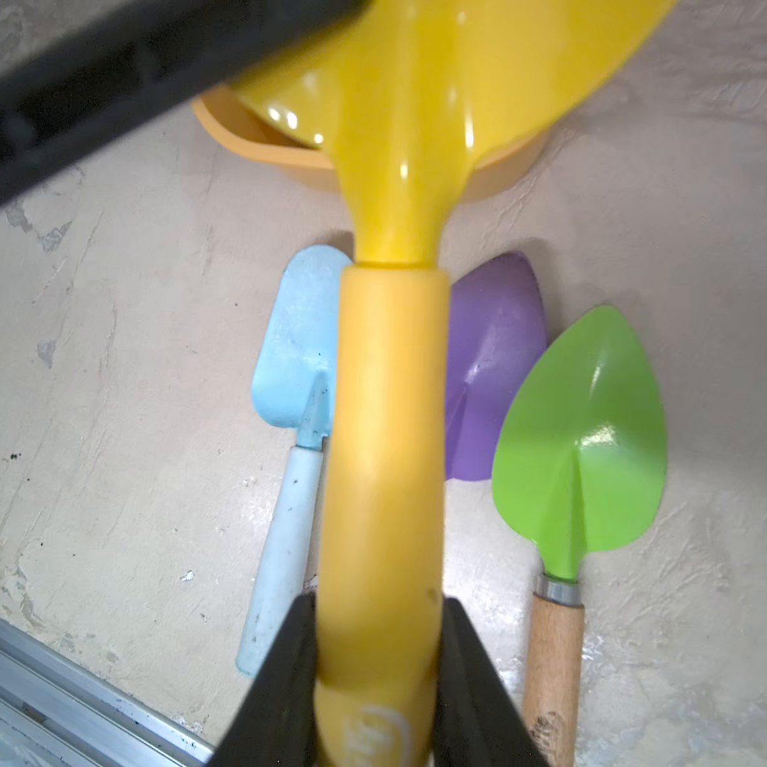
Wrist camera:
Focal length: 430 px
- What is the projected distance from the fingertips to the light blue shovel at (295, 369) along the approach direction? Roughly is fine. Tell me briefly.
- Around 150 mm forward.
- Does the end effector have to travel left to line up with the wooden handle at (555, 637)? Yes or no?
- no
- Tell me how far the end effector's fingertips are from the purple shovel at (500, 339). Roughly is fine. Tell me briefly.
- Estimated at 142 mm.
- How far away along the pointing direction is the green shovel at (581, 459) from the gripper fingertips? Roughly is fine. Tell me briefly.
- Estimated 102 mm.
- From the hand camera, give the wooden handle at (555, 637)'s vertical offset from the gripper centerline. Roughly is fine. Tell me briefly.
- It's 87 mm down.
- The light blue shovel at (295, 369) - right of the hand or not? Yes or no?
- no
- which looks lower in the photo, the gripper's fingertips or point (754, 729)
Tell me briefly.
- Point (754, 729) is lower in the photo.
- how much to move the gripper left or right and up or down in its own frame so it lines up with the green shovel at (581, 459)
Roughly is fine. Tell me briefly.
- Shift 94 mm to the right and 32 mm down.
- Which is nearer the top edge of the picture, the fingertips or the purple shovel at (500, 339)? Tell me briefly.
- The purple shovel at (500, 339) is closer to the top edge than the fingertips.
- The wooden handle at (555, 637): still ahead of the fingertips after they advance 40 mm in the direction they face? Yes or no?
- yes
